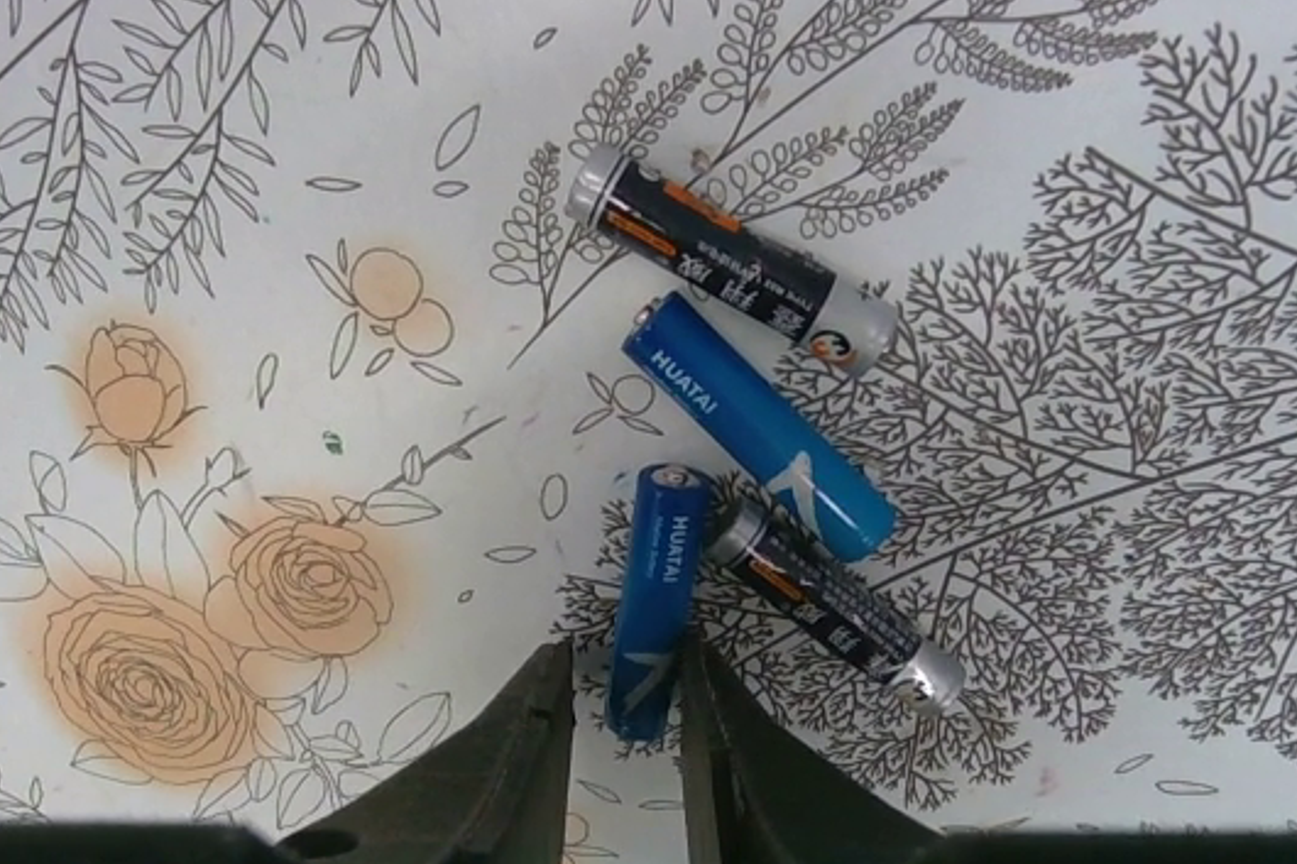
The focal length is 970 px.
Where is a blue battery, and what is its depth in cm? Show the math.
Position in the image: (674, 343)
Endpoints: (642, 314), (878, 545)
Size in the image = √((878 - 642)² + (545 - 314)²) = 330 px
True size ≈ 4.3 cm
Depth = focal length × true size / size in the image = 970 × 4.3 / 330 = 12.6 cm
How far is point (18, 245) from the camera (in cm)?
13.4
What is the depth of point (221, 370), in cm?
13.9
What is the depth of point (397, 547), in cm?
14.9
